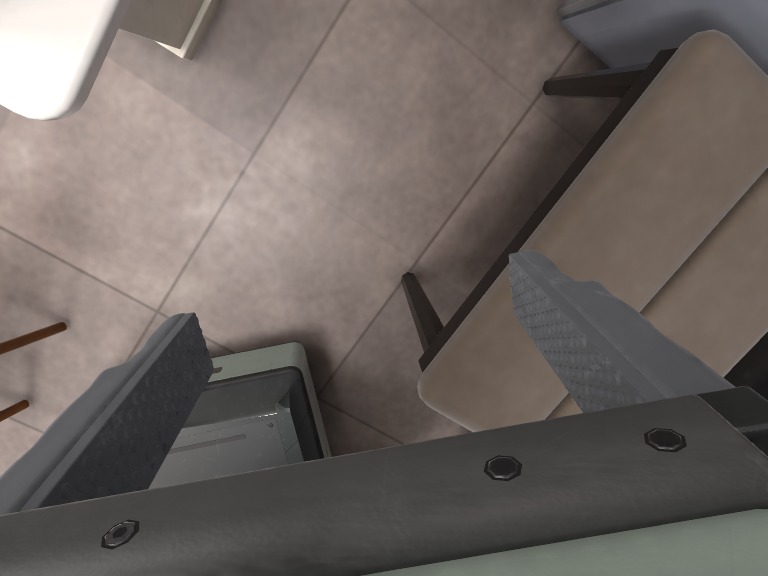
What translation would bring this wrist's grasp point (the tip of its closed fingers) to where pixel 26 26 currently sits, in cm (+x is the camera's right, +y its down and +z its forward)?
(-18.3, -15.0, 9.4)

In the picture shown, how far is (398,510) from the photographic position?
0.063 metres

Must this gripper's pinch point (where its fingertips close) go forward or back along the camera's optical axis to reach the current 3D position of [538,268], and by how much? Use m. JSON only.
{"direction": "back", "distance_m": 0.026}

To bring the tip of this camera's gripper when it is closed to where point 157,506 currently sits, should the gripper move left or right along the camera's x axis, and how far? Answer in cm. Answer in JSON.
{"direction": "left", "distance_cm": 2.2}

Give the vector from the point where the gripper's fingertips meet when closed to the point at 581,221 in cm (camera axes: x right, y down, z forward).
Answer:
(26.8, -9.6, 49.2)

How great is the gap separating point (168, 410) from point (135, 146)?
1.073m

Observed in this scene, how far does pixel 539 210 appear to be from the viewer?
778 mm

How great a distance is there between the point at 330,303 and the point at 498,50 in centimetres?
66.0

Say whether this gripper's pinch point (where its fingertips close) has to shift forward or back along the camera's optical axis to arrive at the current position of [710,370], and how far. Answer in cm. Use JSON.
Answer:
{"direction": "back", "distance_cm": 9.0}

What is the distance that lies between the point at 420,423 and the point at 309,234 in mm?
583

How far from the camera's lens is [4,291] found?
114.1cm

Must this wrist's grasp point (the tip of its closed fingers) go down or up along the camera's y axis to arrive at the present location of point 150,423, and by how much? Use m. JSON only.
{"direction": "down", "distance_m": 0.027}

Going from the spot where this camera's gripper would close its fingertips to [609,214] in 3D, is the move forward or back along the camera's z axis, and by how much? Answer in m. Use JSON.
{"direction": "forward", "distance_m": 0.491}

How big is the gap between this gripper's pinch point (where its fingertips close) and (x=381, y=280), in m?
1.036

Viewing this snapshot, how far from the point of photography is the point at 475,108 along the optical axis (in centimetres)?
110.9

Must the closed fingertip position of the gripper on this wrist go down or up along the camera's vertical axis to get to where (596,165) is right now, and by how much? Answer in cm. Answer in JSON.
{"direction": "up", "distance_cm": 16.9}

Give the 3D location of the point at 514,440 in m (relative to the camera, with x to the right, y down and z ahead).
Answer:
(0.018, 0.021, 0.071)

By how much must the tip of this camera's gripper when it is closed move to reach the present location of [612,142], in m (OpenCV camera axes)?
(0.305, -0.197, 0.485)

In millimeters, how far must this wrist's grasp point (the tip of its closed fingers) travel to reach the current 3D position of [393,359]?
1124

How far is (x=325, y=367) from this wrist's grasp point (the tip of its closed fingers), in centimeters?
112.3
